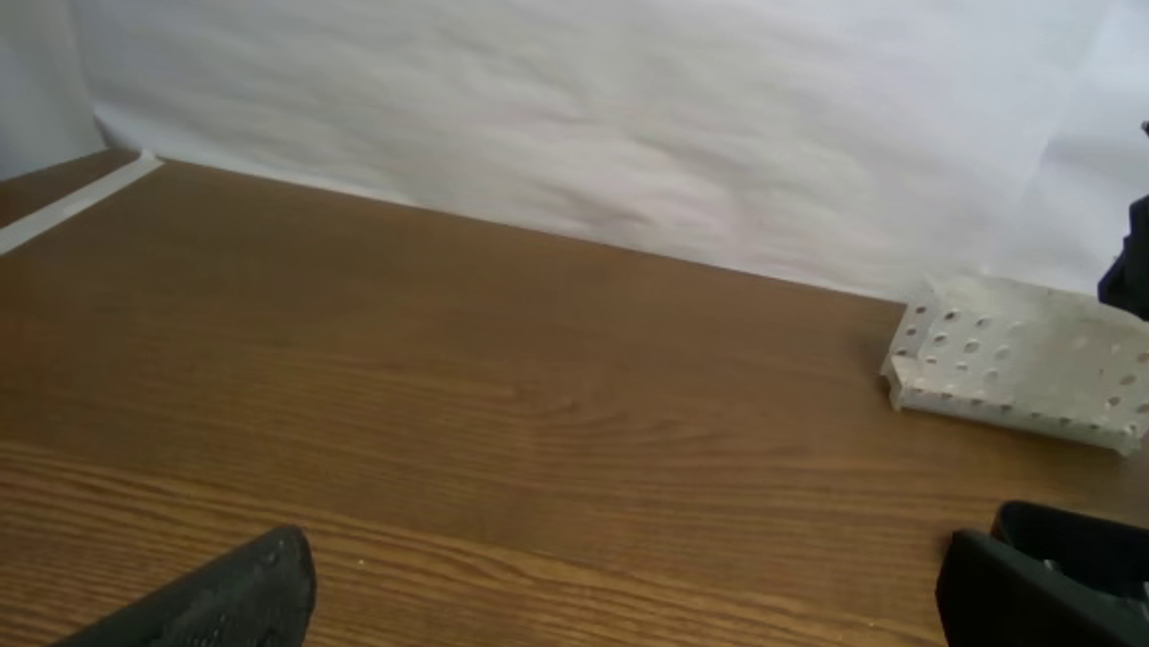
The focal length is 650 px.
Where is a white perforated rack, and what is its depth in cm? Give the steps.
Pixel: (1017, 356)
Edges: (1029, 429), (1056, 291)
Span in pixels = √((1056 − 1029)² + (429 − 291)²) = 141 px
Physical span ≈ 10.3 cm
Distance from the camera = focal length × physical span ÷ span in pixels = 650 × 10.3 ÷ 141 = 47.5 cm
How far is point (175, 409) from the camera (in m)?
0.36
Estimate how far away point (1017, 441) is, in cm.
46.3
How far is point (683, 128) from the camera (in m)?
0.57
